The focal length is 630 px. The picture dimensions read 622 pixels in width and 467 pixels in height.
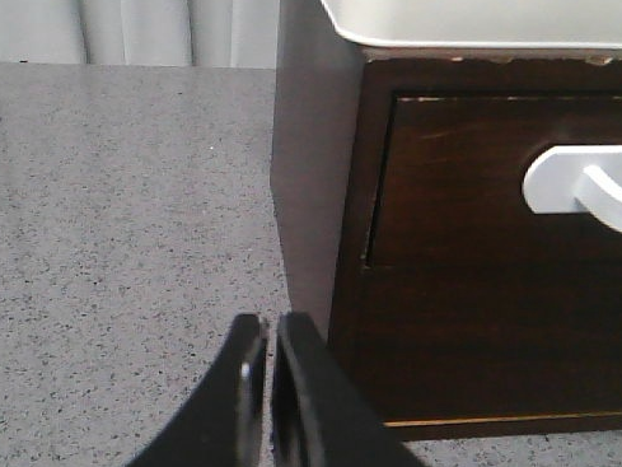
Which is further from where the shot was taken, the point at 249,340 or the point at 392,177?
the point at 392,177

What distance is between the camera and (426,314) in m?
0.29

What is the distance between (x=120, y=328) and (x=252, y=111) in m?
0.32

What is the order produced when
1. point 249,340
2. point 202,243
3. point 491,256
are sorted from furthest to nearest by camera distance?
point 202,243 > point 491,256 > point 249,340

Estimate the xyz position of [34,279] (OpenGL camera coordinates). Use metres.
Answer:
(-0.184, -0.030, -0.414)

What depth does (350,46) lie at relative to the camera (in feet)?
0.75

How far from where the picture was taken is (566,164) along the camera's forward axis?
243 millimetres

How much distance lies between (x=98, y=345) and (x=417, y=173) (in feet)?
0.76

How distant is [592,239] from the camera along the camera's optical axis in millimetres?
273

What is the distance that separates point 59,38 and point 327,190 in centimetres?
53.2

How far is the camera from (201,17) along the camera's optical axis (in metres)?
0.69

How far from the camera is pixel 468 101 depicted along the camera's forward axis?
22.6 cm

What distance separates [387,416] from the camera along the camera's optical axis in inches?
12.86

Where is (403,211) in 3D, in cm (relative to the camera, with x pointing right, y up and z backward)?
(3.7, 0.9, -25.2)

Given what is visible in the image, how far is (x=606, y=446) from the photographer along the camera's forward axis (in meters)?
0.35

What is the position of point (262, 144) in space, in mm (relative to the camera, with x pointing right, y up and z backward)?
(-45, 83, -582)

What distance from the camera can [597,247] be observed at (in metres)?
0.28

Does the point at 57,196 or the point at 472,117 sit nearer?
the point at 472,117

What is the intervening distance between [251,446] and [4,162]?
1.707 ft

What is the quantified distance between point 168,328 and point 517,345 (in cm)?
20.1

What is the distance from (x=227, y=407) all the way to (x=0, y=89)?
25.72 inches

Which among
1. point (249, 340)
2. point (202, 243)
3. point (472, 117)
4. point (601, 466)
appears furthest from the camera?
point (202, 243)

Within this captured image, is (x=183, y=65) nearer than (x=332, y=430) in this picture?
No
